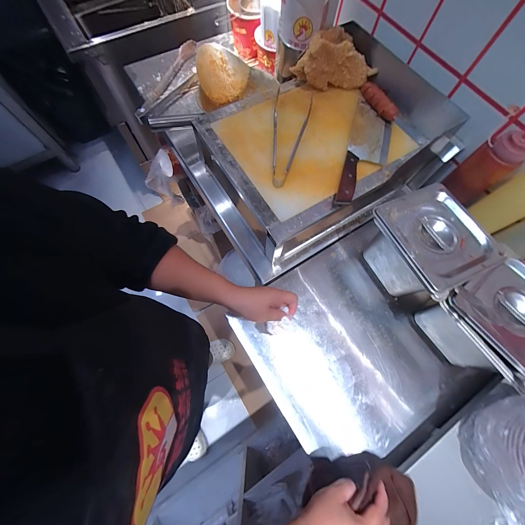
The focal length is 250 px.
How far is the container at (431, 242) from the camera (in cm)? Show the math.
Opposite edges: (404, 195), (469, 280)
Actual size: about 21.2 cm
Size in the image = sqrt((469 - 404)^2 + (280 - 195)^2) = 107 px
Depth = focal length * actual size / size in the image = 250 * 21.2 / 107 = 49.5 cm
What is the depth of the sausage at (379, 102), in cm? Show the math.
Opposite edges: (363, 84), (394, 119)
Actual size: about 10.4 cm
Size in the image = sqrt((394 - 363)^2 + (119 - 84)^2) = 47 px
Depth = focal length * actual size / size in the image = 250 * 10.4 / 47 = 55.3 cm
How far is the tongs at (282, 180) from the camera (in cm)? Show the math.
Opposite edges: (312, 91), (275, 187)
Actual size: about 20.9 cm
Size in the image = sqrt((312 - 275)^2 + (187 - 91)^2) = 103 px
Depth = focal length * actual size / size in the image = 250 * 20.9 / 103 = 50.7 cm
